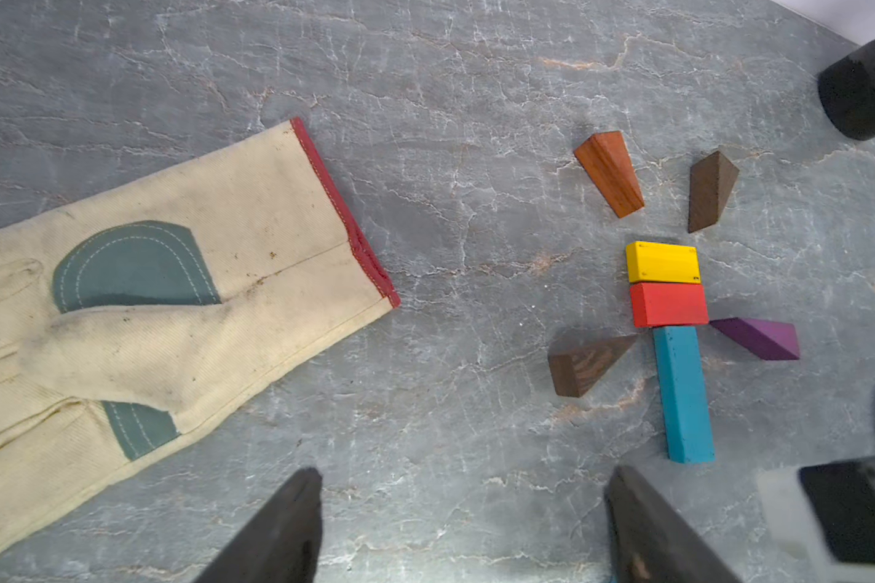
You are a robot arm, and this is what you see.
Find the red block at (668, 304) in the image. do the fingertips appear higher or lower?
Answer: In the image, the fingertips appear lower than the red block at (668, 304).
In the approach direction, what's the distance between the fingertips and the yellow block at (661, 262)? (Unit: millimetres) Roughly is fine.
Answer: Measured along the approach axis, the fingertips are short of the yellow block at (661, 262) by 226 mm.
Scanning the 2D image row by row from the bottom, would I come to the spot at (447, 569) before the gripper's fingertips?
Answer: Yes.
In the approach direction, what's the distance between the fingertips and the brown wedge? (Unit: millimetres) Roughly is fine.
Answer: Measured along the approach axis, the fingertips are short of the brown wedge by 148 mm.
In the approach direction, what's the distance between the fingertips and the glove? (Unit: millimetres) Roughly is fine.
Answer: Measured along the approach axis, the fingertips are short of the glove by 100 mm.
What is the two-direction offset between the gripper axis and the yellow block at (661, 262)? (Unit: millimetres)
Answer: To center the yellow block at (661, 262) on the tool axis, the gripper moves 161 mm right and 64 mm down.
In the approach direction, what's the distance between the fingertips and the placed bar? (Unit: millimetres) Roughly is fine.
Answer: Measured along the approach axis, the fingertips are short of the placed bar by 165 mm.
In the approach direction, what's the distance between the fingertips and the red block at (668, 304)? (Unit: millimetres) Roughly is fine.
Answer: Measured along the approach axis, the fingertips are short of the red block at (668, 304) by 206 mm.
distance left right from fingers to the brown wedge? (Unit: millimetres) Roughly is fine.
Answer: Compared with the fingertips, the brown wedge sits off to the side by 85 mm right.
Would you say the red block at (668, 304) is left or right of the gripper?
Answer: To line up with the red block at (668, 304), the gripper must shift right.
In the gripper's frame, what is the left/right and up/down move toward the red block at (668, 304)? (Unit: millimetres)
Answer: To center the red block at (668, 304) on the tool axis, the gripper moves 162 mm right and 87 mm down.
